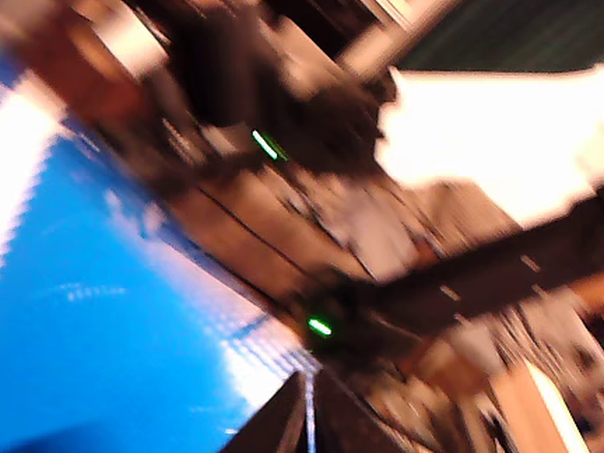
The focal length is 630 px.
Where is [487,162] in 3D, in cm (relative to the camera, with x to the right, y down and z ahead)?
(12.1, -4.1, 41.8)

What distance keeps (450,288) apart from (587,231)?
0.342 ft

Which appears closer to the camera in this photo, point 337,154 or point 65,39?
point 337,154

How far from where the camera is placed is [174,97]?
395 millimetres

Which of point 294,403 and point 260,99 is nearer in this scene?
point 294,403

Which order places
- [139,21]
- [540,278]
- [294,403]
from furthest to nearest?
[540,278], [139,21], [294,403]

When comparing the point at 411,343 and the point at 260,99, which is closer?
the point at 260,99

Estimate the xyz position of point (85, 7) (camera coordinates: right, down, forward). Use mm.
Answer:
(-663, -672, 1977)

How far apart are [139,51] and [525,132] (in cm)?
24.4

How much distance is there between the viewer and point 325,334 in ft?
1.670

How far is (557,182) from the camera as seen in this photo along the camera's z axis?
42.6cm

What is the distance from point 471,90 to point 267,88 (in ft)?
0.432

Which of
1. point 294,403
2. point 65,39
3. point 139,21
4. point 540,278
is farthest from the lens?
point 65,39

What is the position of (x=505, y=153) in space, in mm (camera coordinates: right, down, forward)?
(132, -48, 416)

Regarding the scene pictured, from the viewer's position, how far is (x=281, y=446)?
0.096 meters

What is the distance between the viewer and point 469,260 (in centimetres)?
49.1

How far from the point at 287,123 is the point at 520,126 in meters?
0.149

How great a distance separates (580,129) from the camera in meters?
0.410

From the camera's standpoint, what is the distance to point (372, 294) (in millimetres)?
518

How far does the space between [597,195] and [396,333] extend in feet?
0.583

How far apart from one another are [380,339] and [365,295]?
43mm

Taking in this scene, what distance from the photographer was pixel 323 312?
1.732 ft

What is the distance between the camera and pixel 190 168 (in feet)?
1.362
